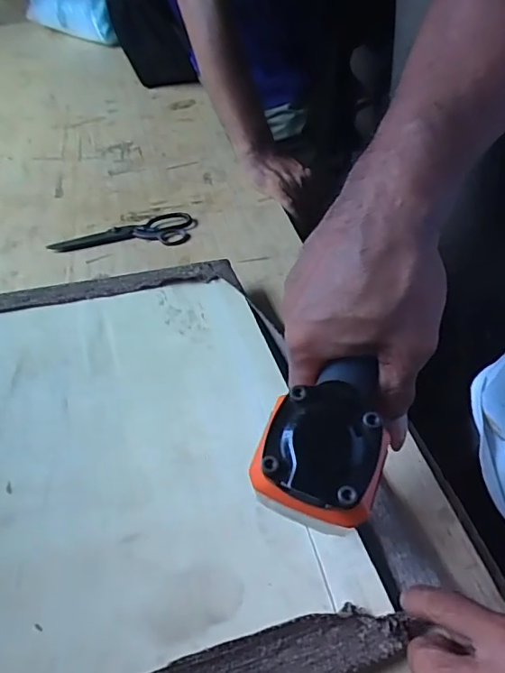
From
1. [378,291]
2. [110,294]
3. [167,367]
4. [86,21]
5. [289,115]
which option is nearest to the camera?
[378,291]

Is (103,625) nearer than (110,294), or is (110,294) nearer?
(103,625)

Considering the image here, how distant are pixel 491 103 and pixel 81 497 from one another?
0.35 meters

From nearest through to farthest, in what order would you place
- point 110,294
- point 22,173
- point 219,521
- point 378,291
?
point 378,291, point 219,521, point 110,294, point 22,173

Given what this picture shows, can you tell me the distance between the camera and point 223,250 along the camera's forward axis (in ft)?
2.13

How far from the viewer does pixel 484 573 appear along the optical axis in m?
0.36

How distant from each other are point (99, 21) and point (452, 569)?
1.27m

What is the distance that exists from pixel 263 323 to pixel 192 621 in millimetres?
274

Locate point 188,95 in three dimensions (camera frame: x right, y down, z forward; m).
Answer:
(-0.124, -0.469, 0.994)

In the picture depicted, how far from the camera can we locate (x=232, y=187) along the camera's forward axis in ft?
2.52

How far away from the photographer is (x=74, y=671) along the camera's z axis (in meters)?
0.30

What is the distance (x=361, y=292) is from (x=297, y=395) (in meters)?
0.06

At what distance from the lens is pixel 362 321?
25.7cm

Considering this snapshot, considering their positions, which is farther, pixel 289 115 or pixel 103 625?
pixel 289 115

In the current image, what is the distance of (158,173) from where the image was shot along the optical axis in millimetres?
799

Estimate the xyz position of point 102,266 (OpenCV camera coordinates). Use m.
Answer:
(-0.190, -0.089, 0.648)

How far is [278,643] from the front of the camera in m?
0.31

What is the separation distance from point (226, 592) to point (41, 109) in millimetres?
949

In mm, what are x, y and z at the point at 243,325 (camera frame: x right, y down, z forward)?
(-9, -11, 505)

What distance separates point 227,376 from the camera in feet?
1.50

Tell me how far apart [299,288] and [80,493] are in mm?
225

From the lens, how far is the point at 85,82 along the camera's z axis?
42.57 inches

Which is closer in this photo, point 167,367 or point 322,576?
point 322,576
